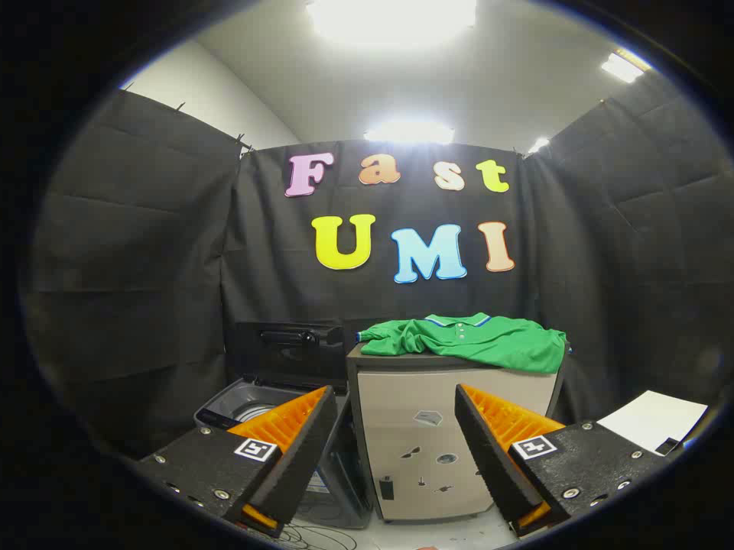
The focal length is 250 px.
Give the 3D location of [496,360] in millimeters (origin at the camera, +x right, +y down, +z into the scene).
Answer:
(202, 157, 336)

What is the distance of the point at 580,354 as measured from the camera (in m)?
0.711

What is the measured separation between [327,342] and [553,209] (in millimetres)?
1244

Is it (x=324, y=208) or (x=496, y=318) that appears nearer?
(x=496, y=318)

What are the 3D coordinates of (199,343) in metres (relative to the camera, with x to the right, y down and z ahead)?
(-0.773, 0.336, 0.911)

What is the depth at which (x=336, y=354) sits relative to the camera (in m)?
0.654

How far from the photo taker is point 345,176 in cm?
129.1

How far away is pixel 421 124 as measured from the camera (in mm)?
2410

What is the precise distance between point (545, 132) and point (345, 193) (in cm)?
291.3

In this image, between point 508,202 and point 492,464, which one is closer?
point 492,464

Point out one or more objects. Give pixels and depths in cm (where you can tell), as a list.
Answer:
- green polo shirt (474, 342): 39.7 cm
- beige cabinet (440, 428): 37.2 cm
- pale floor (394, 535)
- top-loading washing machine (241, 404): 59.8 cm

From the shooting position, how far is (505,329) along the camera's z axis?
17.02 inches

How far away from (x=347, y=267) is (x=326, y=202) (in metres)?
0.420

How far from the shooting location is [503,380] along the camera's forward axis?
33.9 centimetres

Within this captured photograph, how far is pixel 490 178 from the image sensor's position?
1.204 meters

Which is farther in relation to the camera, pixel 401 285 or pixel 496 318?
pixel 401 285

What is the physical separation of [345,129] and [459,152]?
1902 millimetres

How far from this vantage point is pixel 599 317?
65.7cm
